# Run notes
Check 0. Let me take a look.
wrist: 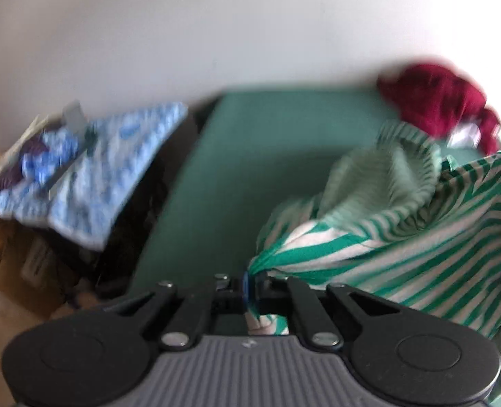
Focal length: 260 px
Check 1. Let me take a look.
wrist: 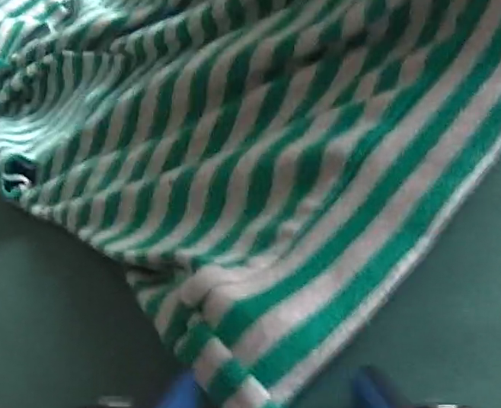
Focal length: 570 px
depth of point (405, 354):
15.8 cm.
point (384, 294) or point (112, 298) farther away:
Point (112, 298).
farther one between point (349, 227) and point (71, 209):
Point (71, 209).
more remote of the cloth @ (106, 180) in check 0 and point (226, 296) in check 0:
The cloth @ (106, 180) in check 0.
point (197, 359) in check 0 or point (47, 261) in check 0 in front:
Point (197, 359) in check 0.
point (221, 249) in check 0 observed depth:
29.9 cm.
